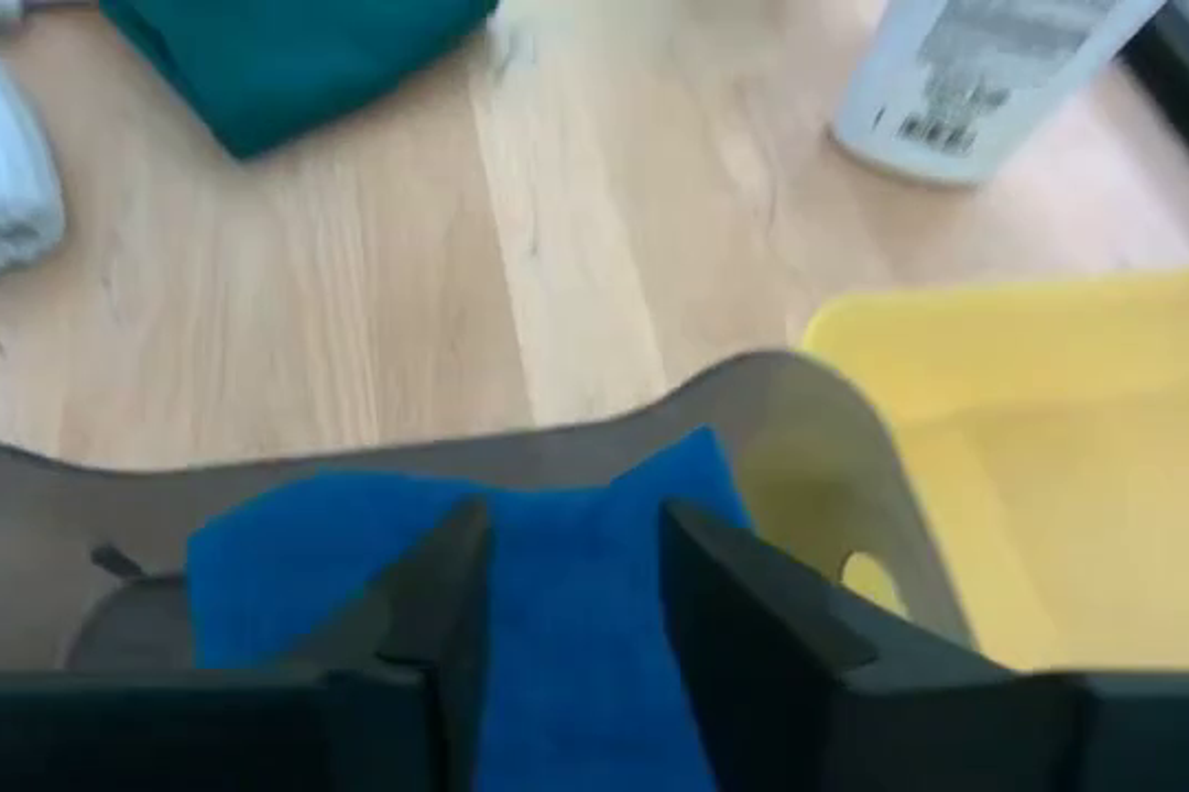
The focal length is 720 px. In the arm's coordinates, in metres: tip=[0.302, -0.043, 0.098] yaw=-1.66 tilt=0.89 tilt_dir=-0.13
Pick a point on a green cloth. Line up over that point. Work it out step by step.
Green cloth: pixel (276, 64)
Where the gripper would land: (560, 562)
Offset right in the picture: about -0.091 m
Offset up in the picture: about 0.195 m
Picture right, in the arm's axes = (cos(yaw), sin(yaw)) = (cos(-1.66), sin(-1.66)) = (-0.089, -0.996)
Picture up, in the arm's axes = (-sin(yaw), cos(yaw)) = (0.996, -0.089)
Move = offset right * picture right + offset up * picture up = -0.091 * (-0.089, -0.996) + 0.195 * (0.996, -0.089) = (0.202, 0.073) m
Goal = tip + move = (0.302, -0.043) + (0.202, 0.073) = (0.504, 0.030) m
Length of the move = sqrt(0.202^2 + 0.073^2) = 0.215 m
Lined up before the move (within 0.02 m)? 0.215 >= 0.02, so no
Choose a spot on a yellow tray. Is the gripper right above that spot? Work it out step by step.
Yellow tray: pixel (1035, 383)
Where the gripper would land: (560, 562)
Offset right in the picture: about 0.162 m
Offset up in the picture: about 0.081 m
Picture right, in the arm's axes = (cos(yaw), sin(yaw)) = (cos(-1.66), sin(-1.66)) = (-0.089, -0.996)
Picture up, in the arm's axes = (-sin(yaw), cos(yaw)) = (0.996, -0.089)
Move = offset right * picture right + offset up * picture up = 0.162 * (-0.089, -0.996) + 0.081 * (0.996, -0.089) = (0.066, -0.169) m
Goal = tip + move = (0.302, -0.043) + (0.066, -0.169) = (0.368, -0.212) m
Length of the move = sqrt(0.066^2 + (-0.169)^2) = 0.181 m
Lined up (within 0.02 m)? 0.181 >= 0.02, so no
